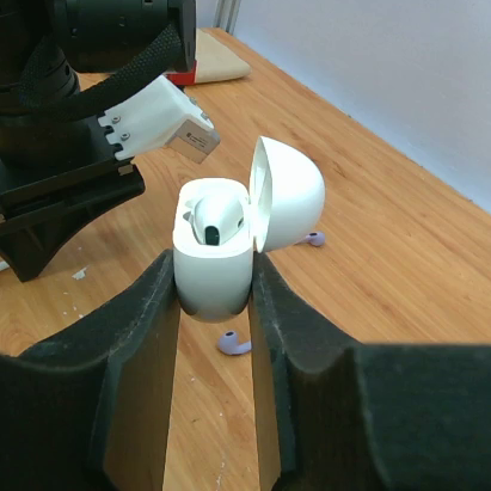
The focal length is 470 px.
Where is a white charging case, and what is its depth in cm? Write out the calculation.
Location: (282, 203)
Edge pixels: (177, 289), (296, 150)
Apparent size = sqrt((296 - 177)^2 + (289 - 150)^2) = 183 px
Real size: about 4.8 cm
Depth = focal length * real size / apparent size = 470 * 4.8 / 183 = 12.3 cm
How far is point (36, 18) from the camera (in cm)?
22.0
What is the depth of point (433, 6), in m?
0.61
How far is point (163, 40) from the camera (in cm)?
21.1
